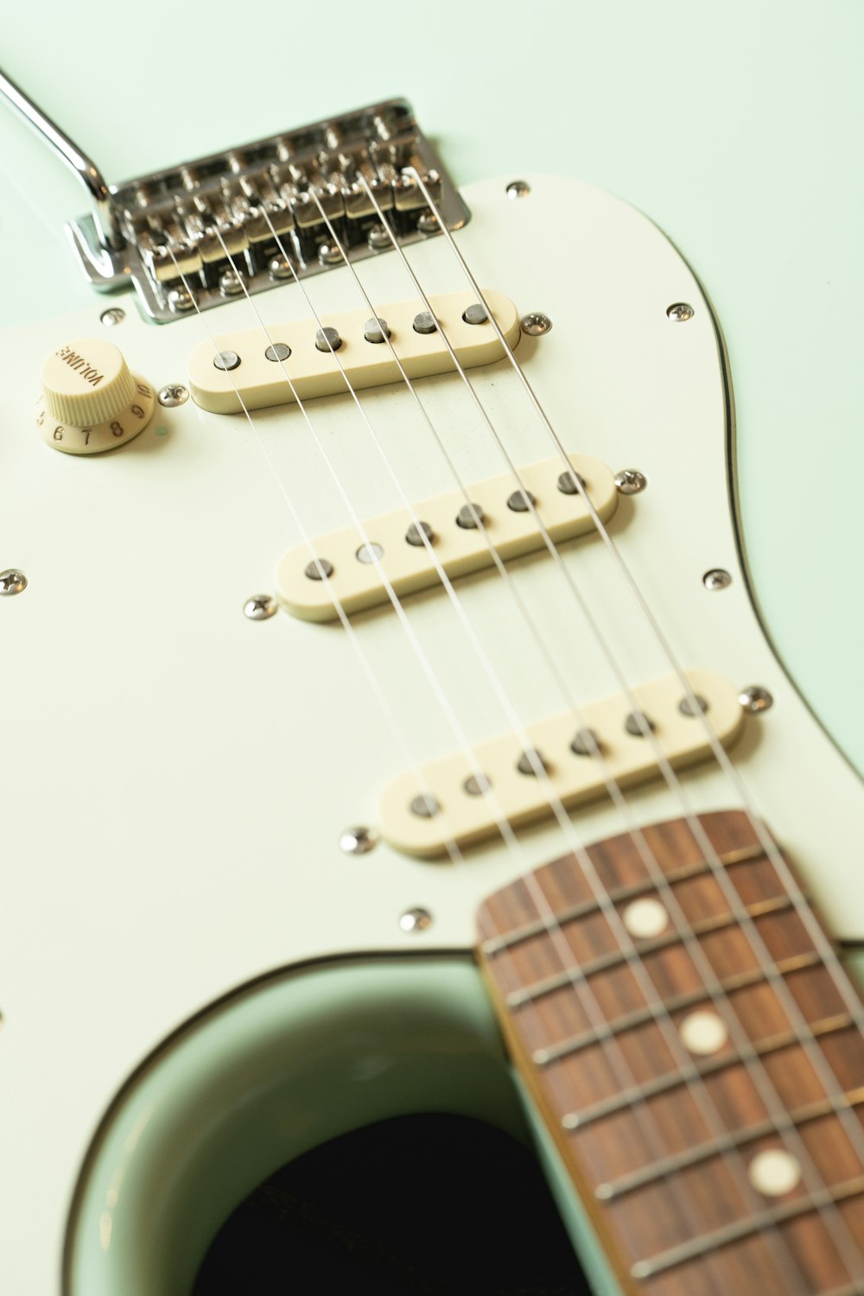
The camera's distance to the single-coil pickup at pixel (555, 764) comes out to 13.3 inches.
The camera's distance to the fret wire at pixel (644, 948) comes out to 12.3 inches.
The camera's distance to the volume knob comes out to 15.1 inches.
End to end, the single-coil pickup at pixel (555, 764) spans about 2.6 inches.
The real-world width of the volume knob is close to 0.9 inches.
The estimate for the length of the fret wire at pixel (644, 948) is 1.9 inches.
